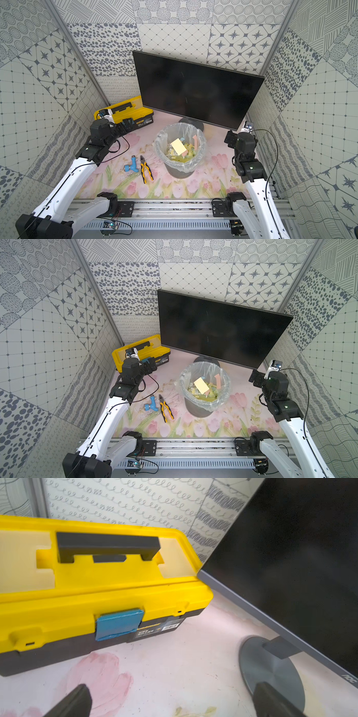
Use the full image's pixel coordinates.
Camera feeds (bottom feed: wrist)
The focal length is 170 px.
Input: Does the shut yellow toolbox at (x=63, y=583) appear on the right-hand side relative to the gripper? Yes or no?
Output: no
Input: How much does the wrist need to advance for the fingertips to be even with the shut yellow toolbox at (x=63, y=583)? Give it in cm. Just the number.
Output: 12.8
